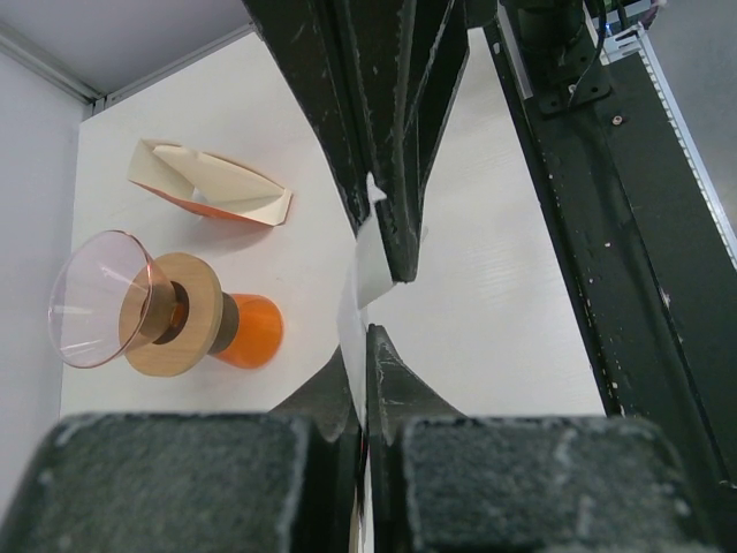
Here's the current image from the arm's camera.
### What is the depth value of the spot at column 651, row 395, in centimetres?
38.1 cm

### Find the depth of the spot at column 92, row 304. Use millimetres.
412 mm

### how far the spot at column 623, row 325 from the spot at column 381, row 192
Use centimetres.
37.3 cm

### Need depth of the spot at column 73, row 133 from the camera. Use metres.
0.806 m

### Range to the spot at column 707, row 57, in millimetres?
433 mm

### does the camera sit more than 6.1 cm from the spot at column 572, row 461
no

